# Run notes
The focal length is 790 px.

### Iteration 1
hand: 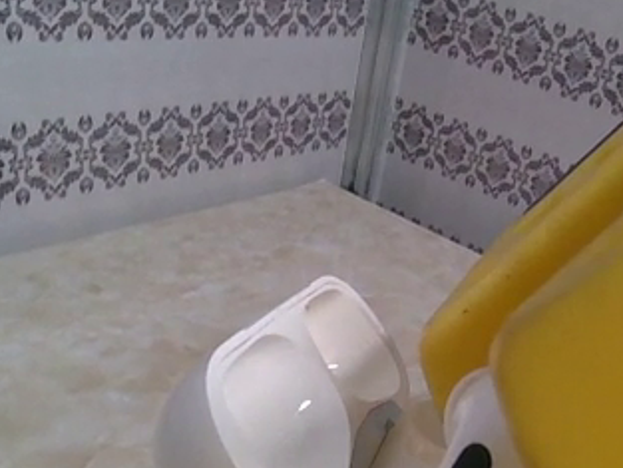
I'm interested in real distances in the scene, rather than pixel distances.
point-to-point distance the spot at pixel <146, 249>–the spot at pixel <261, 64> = 0.24 m
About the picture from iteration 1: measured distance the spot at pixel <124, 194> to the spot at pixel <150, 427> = 0.32 m
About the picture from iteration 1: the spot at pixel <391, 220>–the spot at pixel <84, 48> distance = 0.36 m

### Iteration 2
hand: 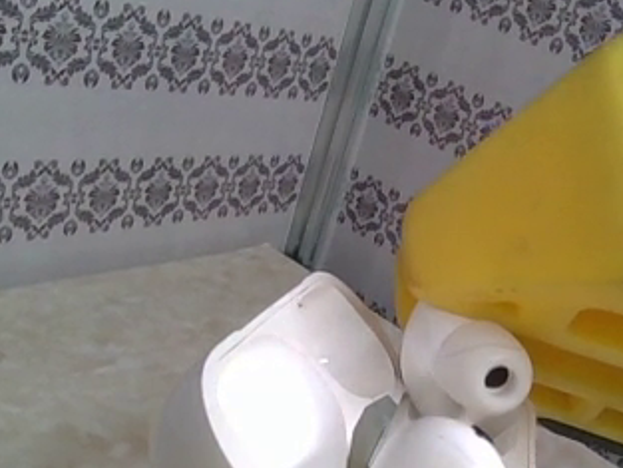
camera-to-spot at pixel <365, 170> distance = 0.91 m
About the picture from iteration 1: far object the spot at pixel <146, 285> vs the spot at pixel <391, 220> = The spot at pixel <391, 220>
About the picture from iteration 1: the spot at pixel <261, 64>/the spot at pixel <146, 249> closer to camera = The spot at pixel <146, 249>

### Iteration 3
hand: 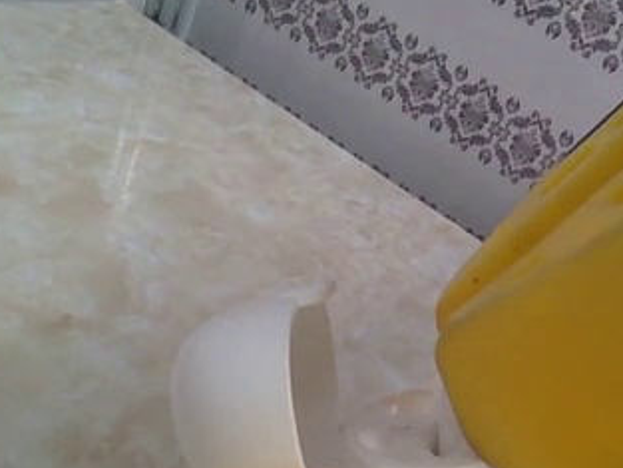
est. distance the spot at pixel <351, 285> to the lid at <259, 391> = 0.48 m
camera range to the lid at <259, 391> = 0.08 m
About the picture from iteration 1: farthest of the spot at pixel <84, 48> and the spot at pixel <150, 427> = The spot at pixel <84, 48>
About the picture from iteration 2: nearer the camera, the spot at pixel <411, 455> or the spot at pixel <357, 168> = The spot at pixel <411, 455>
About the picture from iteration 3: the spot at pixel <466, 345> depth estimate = 0.07 m
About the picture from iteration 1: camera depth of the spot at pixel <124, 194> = 0.77 m
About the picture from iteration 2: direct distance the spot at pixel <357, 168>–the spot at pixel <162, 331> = 0.34 m
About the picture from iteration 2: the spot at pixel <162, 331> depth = 0.68 m
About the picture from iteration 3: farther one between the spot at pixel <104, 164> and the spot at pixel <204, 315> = The spot at pixel <104, 164>
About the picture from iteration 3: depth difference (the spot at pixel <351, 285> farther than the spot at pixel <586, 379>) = 0.49 m
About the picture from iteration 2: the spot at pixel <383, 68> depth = 0.88 m
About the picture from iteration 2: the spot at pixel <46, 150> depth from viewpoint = 0.68 m
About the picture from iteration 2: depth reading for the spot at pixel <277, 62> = 0.82 m
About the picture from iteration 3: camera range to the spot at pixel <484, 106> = 0.75 m
